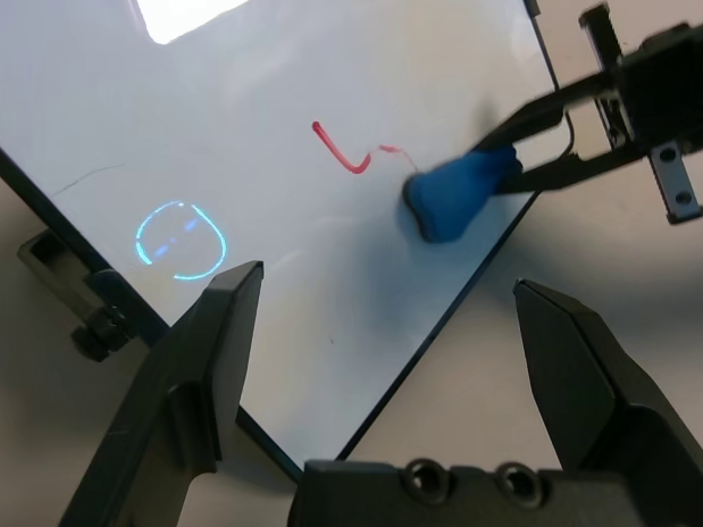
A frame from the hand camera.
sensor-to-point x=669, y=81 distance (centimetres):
18.7
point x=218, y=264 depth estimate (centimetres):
15.1
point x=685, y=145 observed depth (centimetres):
19.5
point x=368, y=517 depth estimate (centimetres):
5.6
